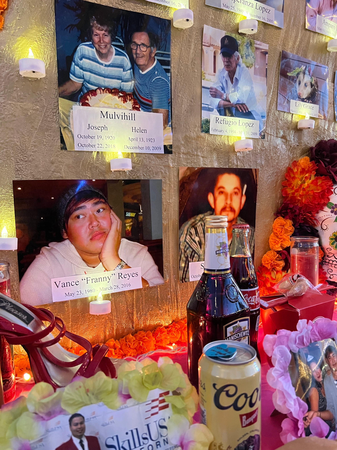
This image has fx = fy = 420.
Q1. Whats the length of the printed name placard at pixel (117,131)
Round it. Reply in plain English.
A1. I make the printed name placard at pixel (117,131) about 0.14 meters.

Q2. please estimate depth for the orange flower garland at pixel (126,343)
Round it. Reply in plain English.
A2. Somewhere near 0.67 meters.

